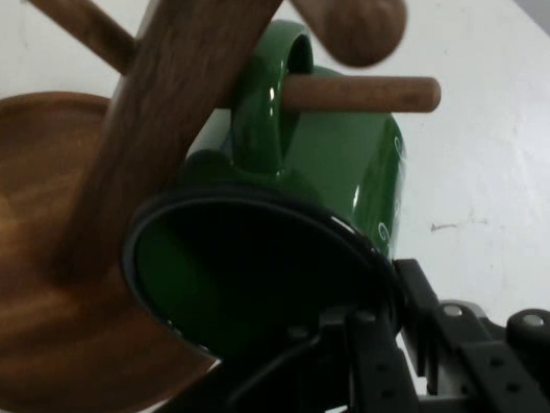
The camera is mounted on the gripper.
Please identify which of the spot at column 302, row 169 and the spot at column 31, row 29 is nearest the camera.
spot at column 302, row 169

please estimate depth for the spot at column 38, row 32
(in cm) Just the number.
31.1

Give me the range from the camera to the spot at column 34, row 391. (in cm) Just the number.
23.5

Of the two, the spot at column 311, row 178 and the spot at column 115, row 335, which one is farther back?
spot at column 115, row 335

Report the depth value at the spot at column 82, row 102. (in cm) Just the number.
29.1

